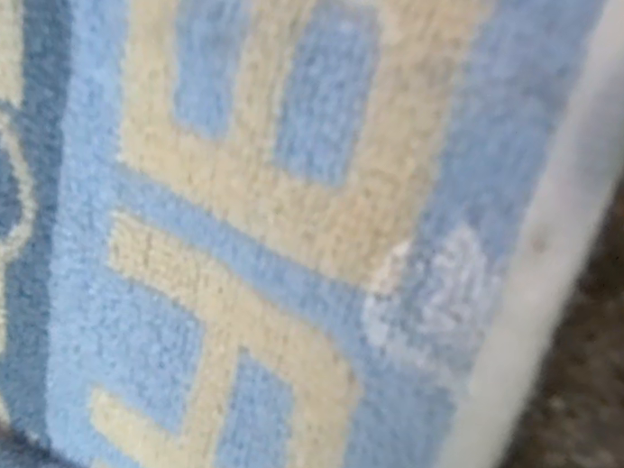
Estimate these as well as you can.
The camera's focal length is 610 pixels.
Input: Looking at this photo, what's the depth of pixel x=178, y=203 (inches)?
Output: That's 3.1 inches.
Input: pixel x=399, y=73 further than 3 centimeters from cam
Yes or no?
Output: yes
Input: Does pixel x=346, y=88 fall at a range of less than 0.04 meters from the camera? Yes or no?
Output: no
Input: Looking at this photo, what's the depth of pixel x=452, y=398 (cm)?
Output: It's 7.4 centimeters away.
